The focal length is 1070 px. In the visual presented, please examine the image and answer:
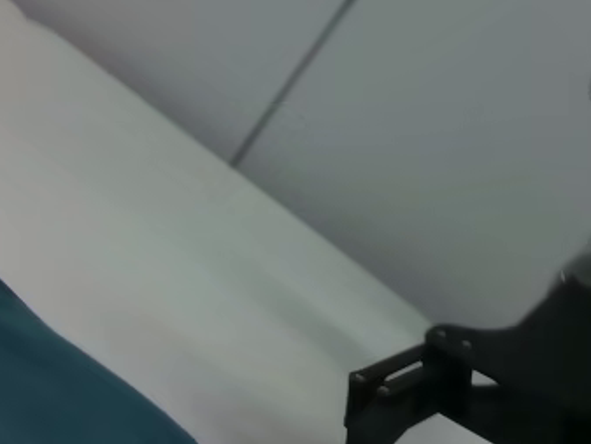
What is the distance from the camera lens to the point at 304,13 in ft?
2.838

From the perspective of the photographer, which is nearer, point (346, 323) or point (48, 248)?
point (48, 248)

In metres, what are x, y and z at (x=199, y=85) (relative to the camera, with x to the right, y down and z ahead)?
(-0.081, -0.115, 0.893)

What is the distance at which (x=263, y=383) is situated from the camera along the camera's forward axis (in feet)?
1.748

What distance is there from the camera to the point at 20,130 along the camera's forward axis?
0.627 metres

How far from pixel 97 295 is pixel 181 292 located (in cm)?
7.2

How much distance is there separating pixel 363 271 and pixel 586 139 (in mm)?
201

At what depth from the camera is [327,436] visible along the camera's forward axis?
0.524 m

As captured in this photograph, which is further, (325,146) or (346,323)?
(325,146)

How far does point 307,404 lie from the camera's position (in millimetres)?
543

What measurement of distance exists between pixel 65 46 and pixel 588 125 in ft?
1.355

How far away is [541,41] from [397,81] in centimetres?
11.5

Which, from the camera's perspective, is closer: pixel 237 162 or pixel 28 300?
pixel 28 300

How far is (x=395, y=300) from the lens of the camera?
0.803 metres

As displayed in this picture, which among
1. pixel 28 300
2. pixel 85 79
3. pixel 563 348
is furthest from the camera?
pixel 85 79

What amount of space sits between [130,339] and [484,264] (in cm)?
43.8

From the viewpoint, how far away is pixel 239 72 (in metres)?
0.884

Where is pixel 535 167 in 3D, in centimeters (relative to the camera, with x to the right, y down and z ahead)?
(18.9, -4.3, 84.0)

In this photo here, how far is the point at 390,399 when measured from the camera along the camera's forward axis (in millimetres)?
367

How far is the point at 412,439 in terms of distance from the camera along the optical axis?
0.587m

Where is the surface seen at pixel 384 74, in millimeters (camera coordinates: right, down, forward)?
(72, -119, 858)

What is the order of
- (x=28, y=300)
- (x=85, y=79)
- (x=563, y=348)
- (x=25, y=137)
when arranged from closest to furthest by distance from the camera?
(x=563, y=348) → (x=28, y=300) → (x=25, y=137) → (x=85, y=79)

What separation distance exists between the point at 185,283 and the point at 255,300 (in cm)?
5.9
